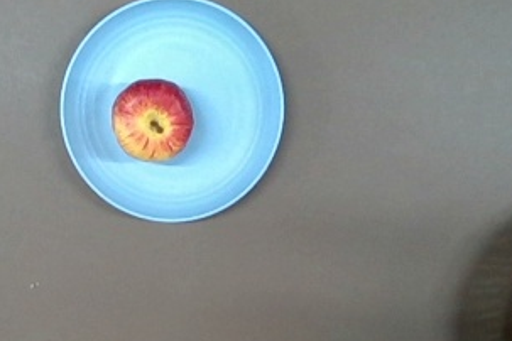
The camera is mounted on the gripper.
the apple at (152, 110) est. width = 6.7 centimeters
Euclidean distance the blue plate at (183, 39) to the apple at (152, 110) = 9.0 centimeters
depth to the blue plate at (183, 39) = 58.6 centimeters
